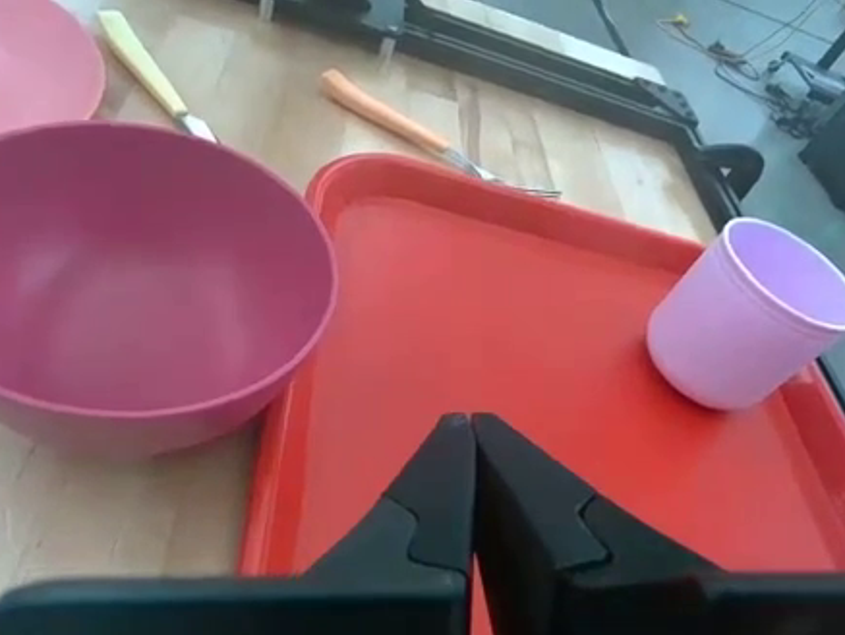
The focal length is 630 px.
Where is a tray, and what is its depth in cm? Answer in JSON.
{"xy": [503, 287], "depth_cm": 40.6}
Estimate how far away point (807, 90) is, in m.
3.764
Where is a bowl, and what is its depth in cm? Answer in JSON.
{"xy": [107, 277], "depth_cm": 28.3}
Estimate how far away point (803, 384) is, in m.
0.418
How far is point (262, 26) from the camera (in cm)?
52.3
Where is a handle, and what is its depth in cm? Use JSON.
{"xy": [339, 90], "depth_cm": 47.7}
